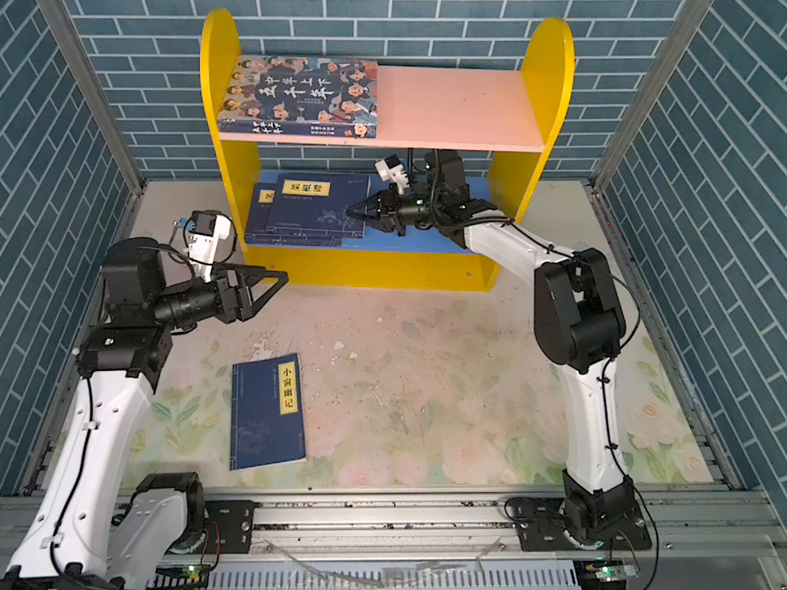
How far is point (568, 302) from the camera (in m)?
0.588
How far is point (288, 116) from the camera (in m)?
0.724
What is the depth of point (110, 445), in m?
0.459
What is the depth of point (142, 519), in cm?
56.9
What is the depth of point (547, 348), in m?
0.617
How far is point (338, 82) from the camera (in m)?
0.783
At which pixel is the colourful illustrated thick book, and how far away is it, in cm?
(279, 96), 75.9 cm
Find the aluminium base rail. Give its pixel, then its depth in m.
(263, 543), 0.737 m
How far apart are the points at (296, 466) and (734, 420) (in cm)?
76.5
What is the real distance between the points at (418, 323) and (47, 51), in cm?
90.0
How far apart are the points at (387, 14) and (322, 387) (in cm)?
72.5
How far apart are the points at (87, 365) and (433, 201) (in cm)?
55.2
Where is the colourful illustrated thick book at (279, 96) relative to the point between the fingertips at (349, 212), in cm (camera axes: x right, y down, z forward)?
-10.9, -17.8, -16.6
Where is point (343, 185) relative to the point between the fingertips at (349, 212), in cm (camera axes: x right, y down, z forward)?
-1.2, -5.5, 2.5
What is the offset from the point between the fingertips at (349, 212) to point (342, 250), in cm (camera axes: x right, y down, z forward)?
-1.3, 7.2, 0.8
